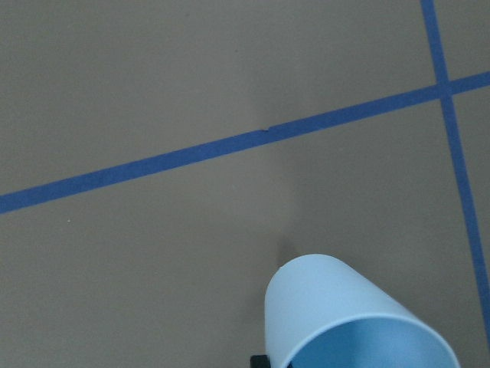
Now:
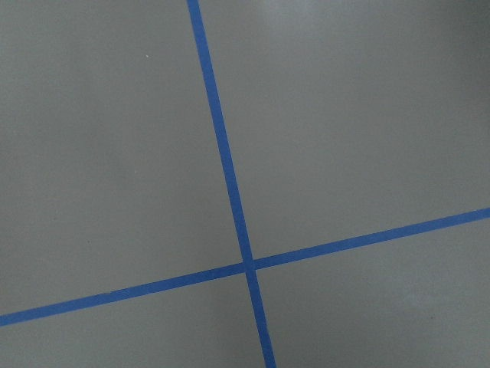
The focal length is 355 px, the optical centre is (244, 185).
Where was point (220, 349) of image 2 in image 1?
[413, 205]
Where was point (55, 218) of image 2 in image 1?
[189, 16]
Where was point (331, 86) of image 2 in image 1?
out of view
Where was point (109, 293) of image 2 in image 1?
[268, 129]
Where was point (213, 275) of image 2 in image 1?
[403, 102]
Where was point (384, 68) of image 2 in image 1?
out of view
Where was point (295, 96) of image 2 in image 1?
out of view
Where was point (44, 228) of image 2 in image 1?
[174, 31]
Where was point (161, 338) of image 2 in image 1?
[340, 192]
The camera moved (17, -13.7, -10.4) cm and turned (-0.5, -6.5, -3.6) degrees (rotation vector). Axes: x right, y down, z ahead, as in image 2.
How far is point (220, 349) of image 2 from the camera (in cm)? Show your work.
Same point in image 1: (413, 205)
Lens distortion: small
With the camera's turn undone = (413, 205) rotated by (0.5, 6.5, 3.6) degrees = (464, 216)
Shift in x = 464 − 220 = 244 px
Pixels from centre = 464 − 244 = 220 px
Depth = (focal length × move right − pixels from centre × move ahead) ÷ shift = (355 × 17 − 220 × (-10.4)) ÷ 244 = (6035 − (-2288)) ÷ 244 = 8323 ÷ 244 = 34.1 cm
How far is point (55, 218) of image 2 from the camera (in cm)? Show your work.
Same point in image 1: (189, 16)
Lens distortion: small
With the camera's turn undone = (189, 16) rotated by (0.5, 6.5, 3.6) degrees = (240, 12)
Shift in y = 12 − 218 = -206 px
Pixels from centre = 12 − 185 = -173 px
Depth = (focal length × move down − pixels from centre × move ahead) ÷ shift = (355 × (-13.7) − (-173) × (-10.4)) ÷ (-206) = (-4863.5 − 1799.2) ÷ (-206) = -6662.7 ÷ (-206) = 32.3 cm
